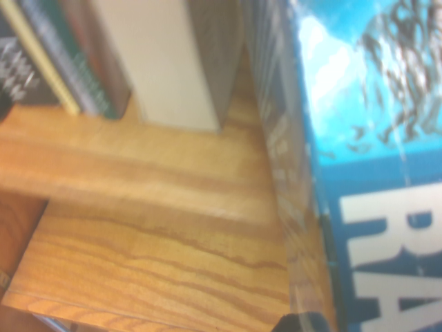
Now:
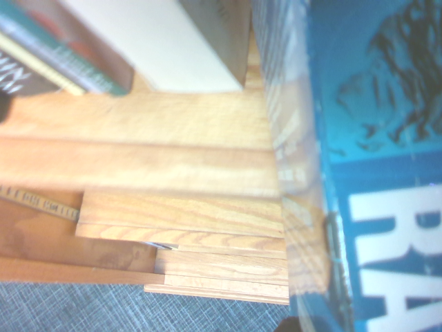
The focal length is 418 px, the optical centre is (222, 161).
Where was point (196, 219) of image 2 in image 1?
[134, 304]
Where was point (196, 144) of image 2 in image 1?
[172, 167]
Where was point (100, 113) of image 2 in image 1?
[90, 130]
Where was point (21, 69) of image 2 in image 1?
[32, 73]
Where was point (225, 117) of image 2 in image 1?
[200, 150]
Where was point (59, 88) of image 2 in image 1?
[58, 102]
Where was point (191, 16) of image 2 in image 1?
[194, 50]
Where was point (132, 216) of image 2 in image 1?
[66, 292]
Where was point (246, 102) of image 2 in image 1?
[220, 142]
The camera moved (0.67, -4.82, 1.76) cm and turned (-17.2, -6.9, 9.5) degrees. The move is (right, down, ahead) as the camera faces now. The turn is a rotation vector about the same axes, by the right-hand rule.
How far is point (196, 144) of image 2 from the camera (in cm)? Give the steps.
In image 1: (172, 167)
Lens distortion: small
Corrected for the turn = (172, 167) rotated by (17.2, 6.9, -9.5) degrees = (213, 43)
Parallax in y = 43 - 144 = -101 px
Pixels from centre = 43 - 161 = -118 px
Depth = (focal length · move down - pixels from centre · move ahead) / parallax = (418 · (-4.82) - (-118) · 1.76) / (-101) = (-2014.76 - (-207.68)) / (-101) = -1807.08 / (-101) = 17.9 cm
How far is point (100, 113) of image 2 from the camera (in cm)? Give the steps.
In image 1: (90, 130)
Lens distortion: small
Corrected for the turn = (90, 130) rotated by (17.2, 6.9, -9.5) degrees = (123, 20)
Parallax in y = 20 - 113 = -93 px
Pixels from centre = 20 - 161 = -141 px
Depth = (focal length · move down - pixels from centre · move ahead) / parallax = (418 · (-4.82) - (-141) · 1.76) / (-93) = (-2014.76 - (-248.16)) / (-93) = -1766.6 / (-93) = 19.0 cm
